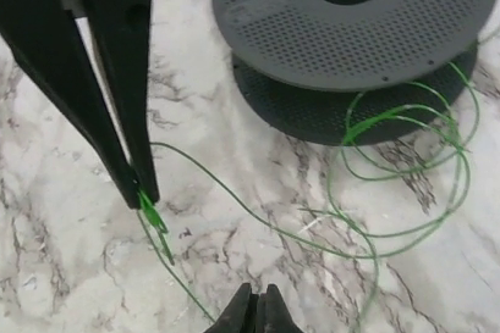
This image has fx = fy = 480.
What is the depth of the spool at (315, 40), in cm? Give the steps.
Actual size ≈ 16.1 cm
Opposite edges: (226, 40), (476, 40)
Size in the image = 476 − 226 = 250 px
Distance from the camera = focal length × actual size ÷ size in the image = 480 × 16.1 ÷ 250 = 30.9 cm
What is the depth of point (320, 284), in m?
0.319
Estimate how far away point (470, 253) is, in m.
0.313
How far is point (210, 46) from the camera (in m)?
0.414
